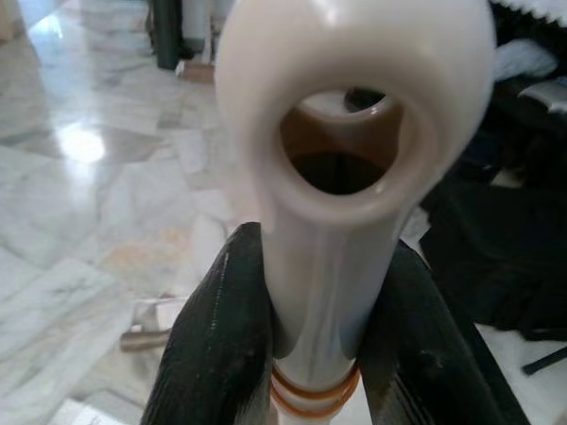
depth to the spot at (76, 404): 72.7 centimeters
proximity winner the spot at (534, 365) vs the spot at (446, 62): the spot at (446, 62)
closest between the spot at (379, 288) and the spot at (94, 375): the spot at (379, 288)
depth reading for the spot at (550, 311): 94.5 centimeters
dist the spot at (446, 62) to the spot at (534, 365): 109.8 centimeters
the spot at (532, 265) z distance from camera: 88.4 centimeters
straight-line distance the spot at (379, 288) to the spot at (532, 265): 99.5 centimeters
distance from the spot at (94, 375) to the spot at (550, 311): 106.8 centimeters
